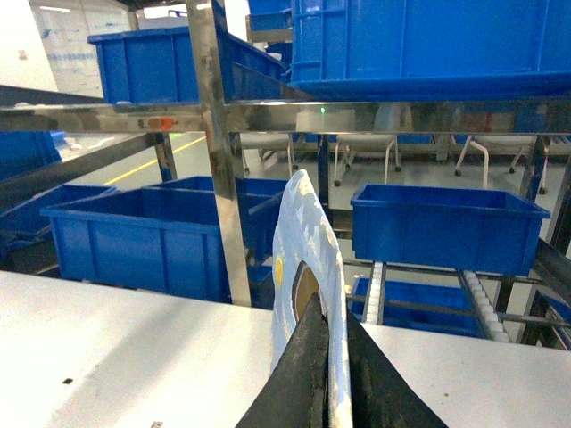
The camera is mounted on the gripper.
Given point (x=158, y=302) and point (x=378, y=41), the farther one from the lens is point (x=158, y=302).
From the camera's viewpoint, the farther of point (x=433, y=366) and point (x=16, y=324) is point (x=16, y=324).
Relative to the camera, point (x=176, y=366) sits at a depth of 0.526 metres.
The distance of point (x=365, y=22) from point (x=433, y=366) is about 0.453 metres.
